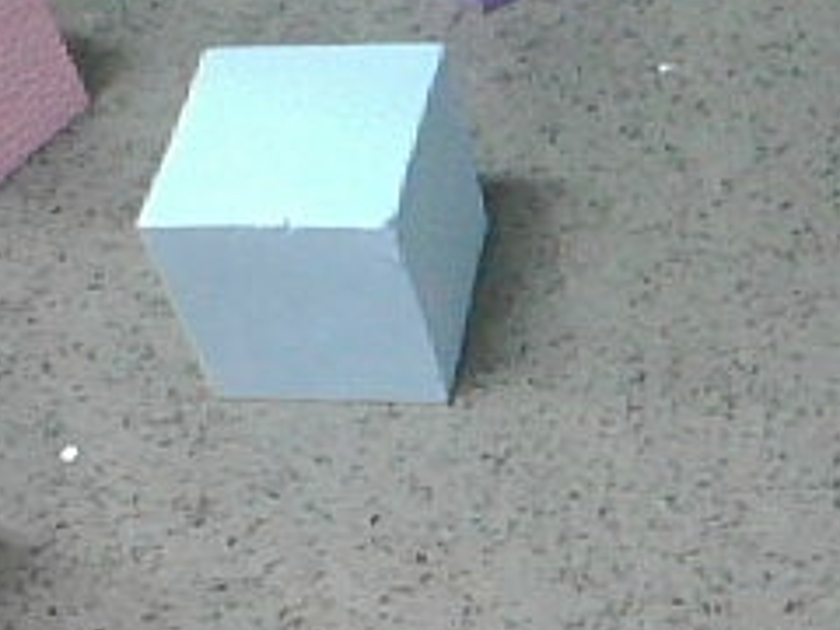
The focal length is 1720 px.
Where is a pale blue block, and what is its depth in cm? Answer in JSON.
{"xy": [313, 222], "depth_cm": 36.6}
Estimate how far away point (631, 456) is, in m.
0.391
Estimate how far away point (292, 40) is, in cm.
50.5
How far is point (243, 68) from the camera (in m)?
0.403
